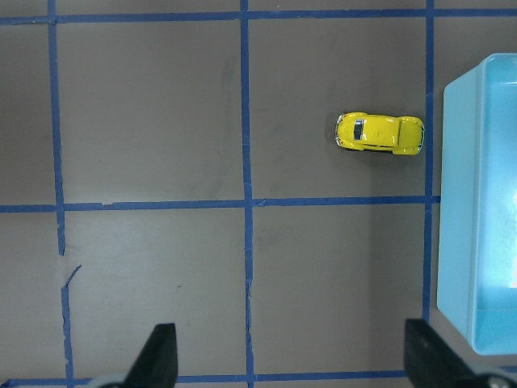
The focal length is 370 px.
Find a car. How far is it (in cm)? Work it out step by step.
Position in the image: (361, 131)
Opposite edges: (335, 129), (424, 137)
Span in pixels = √((424 − 335)² + (137 − 129)²) = 89 px
Physical span ≈ 11.0 cm
Distance from the camera = focal length × physical span ÷ span in pixels = 370 × 11.0 ÷ 89 = 45.7 cm
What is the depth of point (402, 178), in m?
0.491
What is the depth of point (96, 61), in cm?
47.3
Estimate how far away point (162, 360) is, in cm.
12.5
